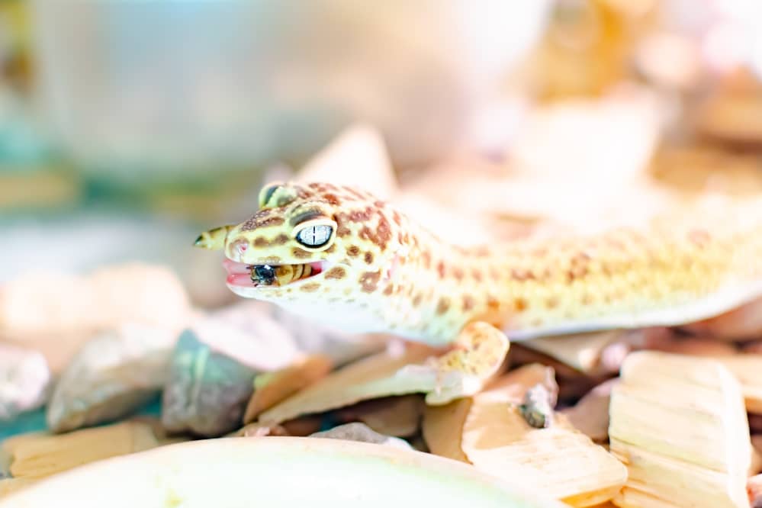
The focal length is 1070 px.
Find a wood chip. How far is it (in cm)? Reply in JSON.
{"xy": [361, 384], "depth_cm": 15.6}
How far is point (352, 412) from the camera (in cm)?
15.6
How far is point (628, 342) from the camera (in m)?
0.171
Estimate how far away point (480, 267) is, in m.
0.165
